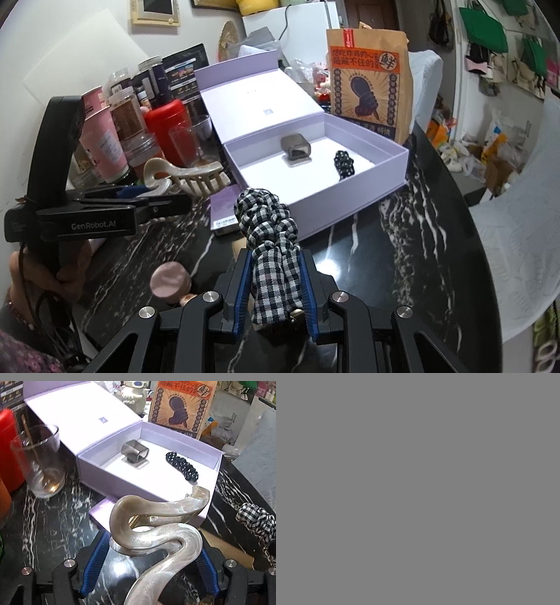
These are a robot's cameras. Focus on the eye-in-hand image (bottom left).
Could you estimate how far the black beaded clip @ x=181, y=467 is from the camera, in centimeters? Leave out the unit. 32.3
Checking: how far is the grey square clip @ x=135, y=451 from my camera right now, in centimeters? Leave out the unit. 30.8
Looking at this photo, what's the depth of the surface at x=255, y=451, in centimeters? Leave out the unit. 68.3
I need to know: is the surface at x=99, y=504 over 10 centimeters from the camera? yes
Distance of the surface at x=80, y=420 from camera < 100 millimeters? no
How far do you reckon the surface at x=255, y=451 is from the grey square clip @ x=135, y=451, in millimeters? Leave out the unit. 777
